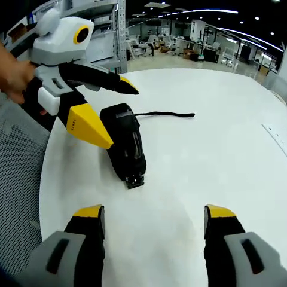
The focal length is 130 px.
How much more depth does the spot at (156, 46) have than the tape measure at (124, 140) (centimetres)? Roughly is fine. Use a full sentence.
From the viewpoint, the spot at (156, 46) is farther than the tape measure at (124, 140) by approximately 390 cm.
How much more depth does the spot at (187, 161) have than the spot at (155, 203) (centimetres)? Roughly is fine. Use a full sentence.
From the viewpoint, the spot at (187, 161) is farther than the spot at (155, 203) by approximately 4 cm.
How much more depth does the spot at (193, 150) have than the spot at (142, 236) (centimetres)? Roughly is fine. Use a full sentence.
From the viewpoint, the spot at (193, 150) is farther than the spot at (142, 236) by approximately 8 cm.
